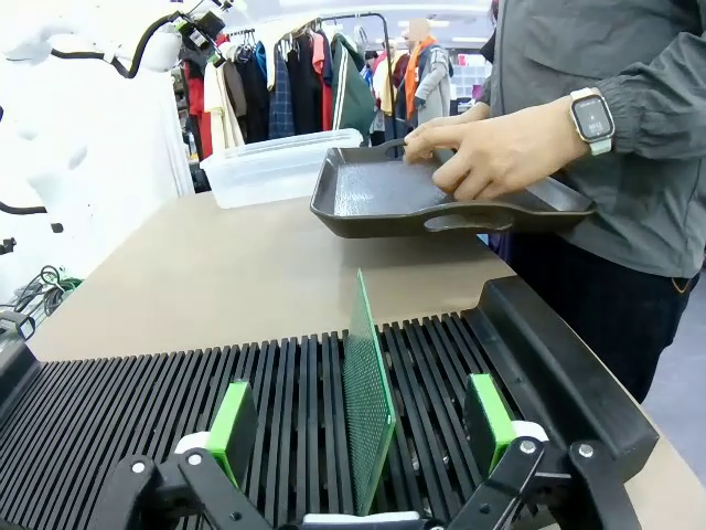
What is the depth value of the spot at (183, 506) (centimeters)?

9.8 centimeters

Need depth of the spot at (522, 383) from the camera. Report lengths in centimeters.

22.6 centimeters

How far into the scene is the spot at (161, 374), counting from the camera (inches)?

10.9 inches

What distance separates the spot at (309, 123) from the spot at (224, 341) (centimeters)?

169.6 centimeters

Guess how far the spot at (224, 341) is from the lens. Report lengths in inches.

13.5 inches

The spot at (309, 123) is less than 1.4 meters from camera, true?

No

